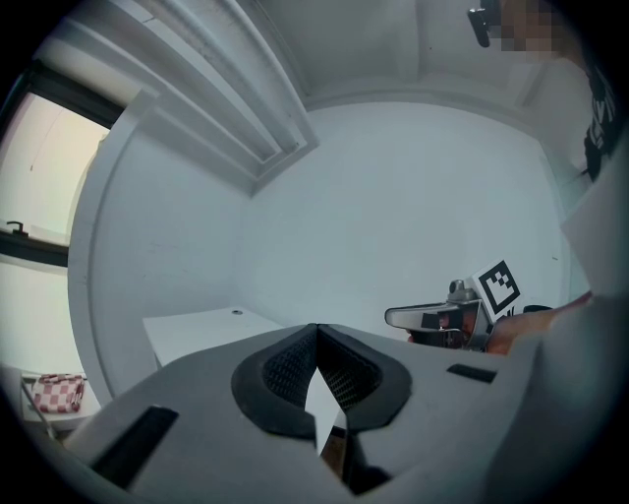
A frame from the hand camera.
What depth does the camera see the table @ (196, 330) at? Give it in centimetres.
I'd say 48.8 centimetres.
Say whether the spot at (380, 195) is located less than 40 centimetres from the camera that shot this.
No.
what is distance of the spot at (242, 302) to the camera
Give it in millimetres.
It's about 969 millimetres away.
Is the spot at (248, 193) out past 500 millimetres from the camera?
Yes.
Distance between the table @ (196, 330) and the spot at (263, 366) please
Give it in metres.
Roughly 0.713 metres in a straight line.
